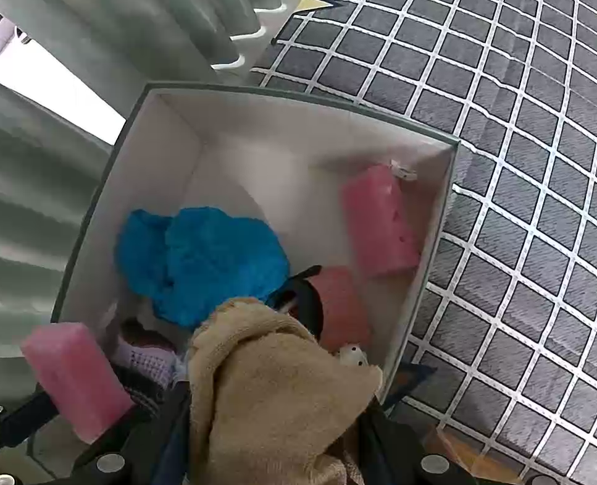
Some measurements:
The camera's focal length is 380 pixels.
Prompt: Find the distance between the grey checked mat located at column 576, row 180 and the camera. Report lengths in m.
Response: 0.251 m.

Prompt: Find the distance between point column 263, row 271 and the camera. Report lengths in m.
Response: 0.223 m.

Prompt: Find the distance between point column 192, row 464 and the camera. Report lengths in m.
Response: 0.091 m.

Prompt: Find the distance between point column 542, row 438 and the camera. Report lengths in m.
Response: 0.214 m.

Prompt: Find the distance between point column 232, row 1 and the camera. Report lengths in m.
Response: 0.858 m.

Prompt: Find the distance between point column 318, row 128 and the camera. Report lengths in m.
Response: 0.231 m.

